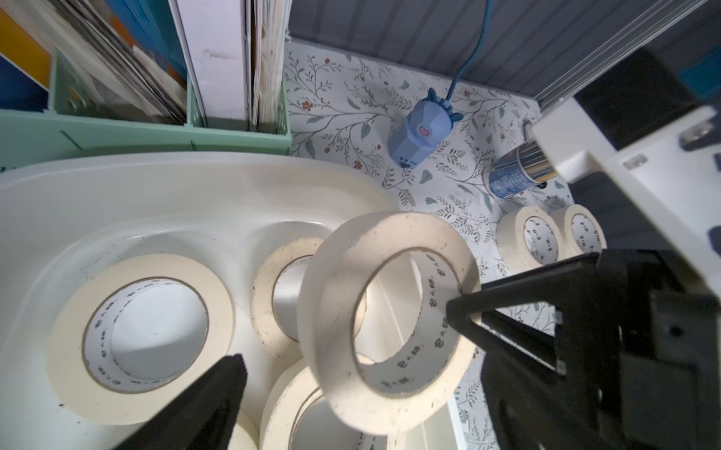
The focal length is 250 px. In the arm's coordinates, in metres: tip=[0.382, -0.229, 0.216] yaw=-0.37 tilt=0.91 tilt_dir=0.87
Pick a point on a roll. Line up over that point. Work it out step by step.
Roll: at (386, 396)
Where the gripper would land: (337, 360)
Error right in the picture ≈ 0.032 m
Error up in the picture ≈ -0.019 m
Picture right, in the arm's axes = (cos(yaw), sin(yaw)) = (cos(-0.37), sin(-0.37)) = (0.932, -0.362)
Picture up, in the arm's axes = (-sin(yaw), cos(yaw)) = (0.362, 0.932)
Move = error right × picture right + error up × picture up = 0.032 × (0.932, -0.362) + (-0.019) × (0.362, 0.932) = (0.023, -0.029) m
New position = tip + move = (0.382, -0.229) + (0.023, -0.029) = (0.405, -0.258) m
Length of the move = √(0.023² + (-0.029)²) = 0.037 m
Lined up before moving (within 0.02 m)? 0.037 ≥ 0.02, so no
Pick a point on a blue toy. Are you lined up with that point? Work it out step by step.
Blue toy: at (426, 127)
Where the gripper would land: (337, 360)
Error right in the picture ≈ 0.140 m
Error up in the picture ≈ 0.241 m
Picture right, in the arm's axes = (cos(yaw), sin(yaw)) = (cos(-0.37), sin(-0.37)) = (0.932, -0.362)
Picture up, in the arm's axes = (-sin(yaw), cos(yaw)) = (0.362, 0.932)
Move = error right × picture right + error up × picture up = 0.140 × (0.932, -0.362) + 0.241 × (0.362, 0.932) = (0.218, 0.174) m
New position = tip + move = (0.382, -0.229) + (0.218, 0.174) = (0.600, -0.055) m
Length of the move = √(0.218² + 0.174²) = 0.279 m
Lined up (within 0.02 m)? 0.279 ≥ 0.02, so no
